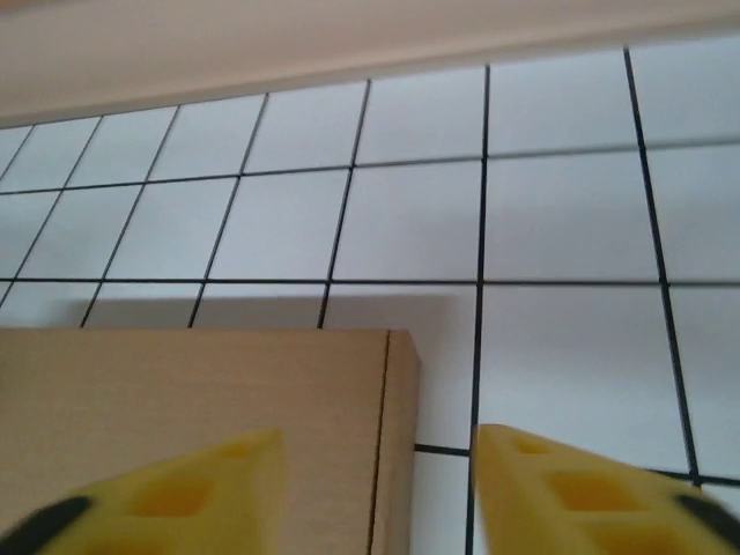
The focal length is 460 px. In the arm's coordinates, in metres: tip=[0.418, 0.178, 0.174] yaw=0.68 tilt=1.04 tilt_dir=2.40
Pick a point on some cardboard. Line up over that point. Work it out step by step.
Cardboard: at (101, 404)
Where the gripper would land: (464, 516)
Error right in the image ~ -0.187 m
Error up in the image ~ 0.058 m
Image right, in the arm's axes = (cos(yaw), sin(yaw)) = (cos(0.68), sin(0.68)) = (0.778, 0.629)
Image up, in the arm's axes = (-sin(yaw), cos(yaw)) = (-0.629, 0.778)
Move = error right * image right + error up * image up = -0.187 * (0.778, 0.629) + 0.058 * (-0.629, 0.778) = (-0.182, -0.072) m
New position = tip + move = (0.418, 0.178) + (-0.182, -0.072) = (0.236, 0.106) m
Distance to move = sqrt((-0.182)**2 + (-0.072)**2) = 0.196 m
Lined up already (within 0.02 m)? 0.196 >= 0.02, so no
